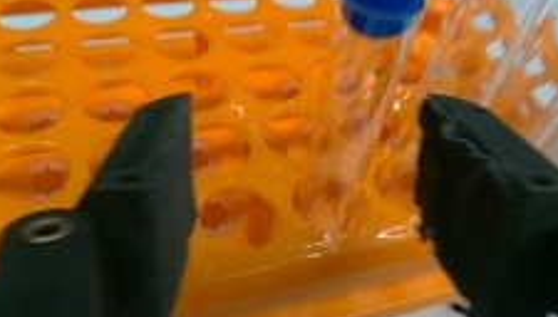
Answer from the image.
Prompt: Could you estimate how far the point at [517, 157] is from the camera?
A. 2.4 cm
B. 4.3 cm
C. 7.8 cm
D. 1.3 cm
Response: C

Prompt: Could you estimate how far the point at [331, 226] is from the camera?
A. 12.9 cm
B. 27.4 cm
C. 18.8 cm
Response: A

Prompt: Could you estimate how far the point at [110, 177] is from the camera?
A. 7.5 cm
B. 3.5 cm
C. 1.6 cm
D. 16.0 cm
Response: A

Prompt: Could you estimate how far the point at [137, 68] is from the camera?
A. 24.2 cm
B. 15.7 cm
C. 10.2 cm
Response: B

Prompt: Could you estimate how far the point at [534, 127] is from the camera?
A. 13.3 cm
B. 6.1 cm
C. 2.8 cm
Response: A

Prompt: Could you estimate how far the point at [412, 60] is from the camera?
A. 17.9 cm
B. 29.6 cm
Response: A

